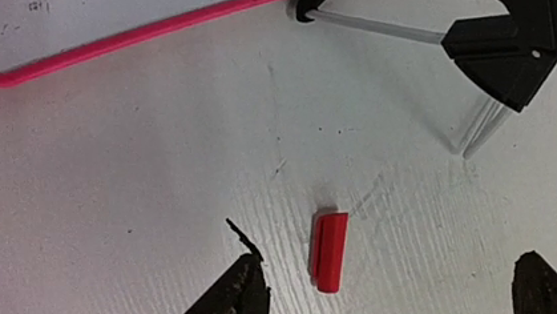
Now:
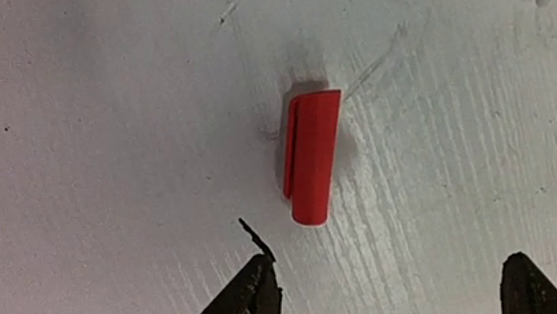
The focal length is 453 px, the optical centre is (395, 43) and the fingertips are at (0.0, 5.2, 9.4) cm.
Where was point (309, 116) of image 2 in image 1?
[329, 227]
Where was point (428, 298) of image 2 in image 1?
out of view
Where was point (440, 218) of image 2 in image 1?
[405, 293]
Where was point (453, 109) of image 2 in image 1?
[412, 224]
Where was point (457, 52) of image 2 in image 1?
[414, 189]
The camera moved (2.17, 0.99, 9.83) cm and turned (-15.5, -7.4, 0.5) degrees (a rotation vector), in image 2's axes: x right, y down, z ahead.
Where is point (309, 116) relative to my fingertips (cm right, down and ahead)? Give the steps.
Match in image 1: (329, 227)
Lens distortion: large, but it has little effect on this depth
With the camera's turn undone = (329, 227) rotated by (15.5, 7.4, -0.5) degrees = (392, 95)
Parallax in x = 392 − 309 = 83 px
Pixels from centre = 392 − 395 = -3 px
Depth = (focal length × move right − pixels from centre × move ahead) ÷ parallax = (453 × 2.17 − (-3) × 9.83) ÷ 83 = (983.01 − (-29.49)) ÷ 83 = 1012.5 ÷ 83 = 12.2 cm
Right of the camera = (x − centre x) × depth ÷ focal length = (309 − 395) × 12.2 ÷ 453 = -2.3 cm
Down from the camera = (y − centre y) × depth ÷ focal length = (116 − 43) × 12.2 ÷ 453 = 2.0 cm
From the fingertips = (right, down, depth) − fingertips = (-2.3, 2.0, 12.2) − (0.0, 5.2, 9.4) = (-2.3, -3.2, 2.8) cm
Between the fingers? no
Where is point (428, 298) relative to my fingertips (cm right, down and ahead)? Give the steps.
Match in image 1: out of view, so can't triangulate
Depth by eye ≈ 15.7 cm
Right of the camera ≈ 1.3 cm
Down from the camera ≈ 9.9 cm
From the fingertips = (right, down, depth) − fingertips = (1.3, 9.9, 15.7) − (0.0, 5.2, 9.4) = (1.3, 4.7, 6.3) cm
Between the fingers? no
